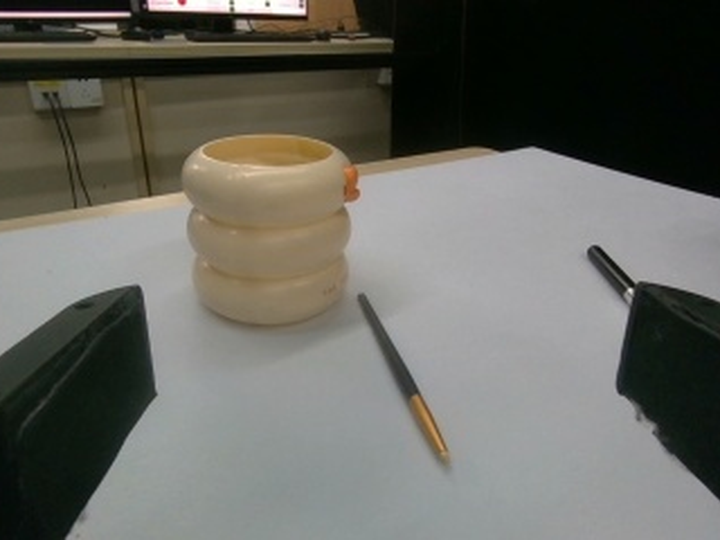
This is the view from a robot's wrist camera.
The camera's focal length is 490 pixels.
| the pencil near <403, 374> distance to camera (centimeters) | 25.7 |
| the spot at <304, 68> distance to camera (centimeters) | 124.5 |
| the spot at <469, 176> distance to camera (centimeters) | 59.2 |
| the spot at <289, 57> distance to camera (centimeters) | 120.7 |
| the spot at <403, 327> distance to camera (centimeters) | 30.7 |
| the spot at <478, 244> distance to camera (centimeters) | 42.3 |
